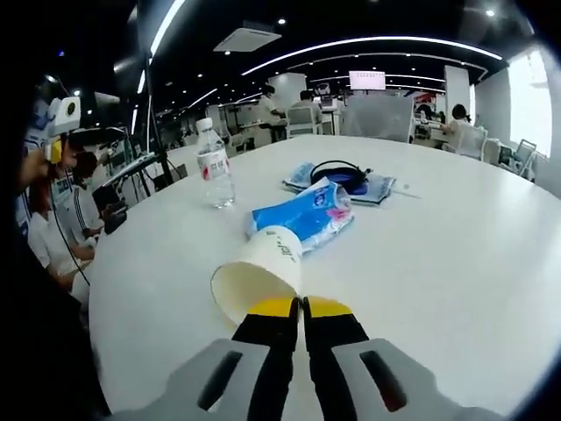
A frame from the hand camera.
1. Which is nearer in depth, pixel (x=335, y=249) or pixel (x=296, y=316)?
pixel (x=296, y=316)
2. What is the distance between the camera and pixel (x=320, y=245)? Give it in cm. Round it.
24
3. At what distance from the camera does pixel (x=387, y=248) appear? Give it in cm. Round it.
21
4. Quick sanity check: pixel (x=159, y=292) more than 40 cm out from the camera? Reply YES or NO.
NO
5. I'd like the distance from the camera to pixel (x=348, y=305). Give it in cm. Round it.
16
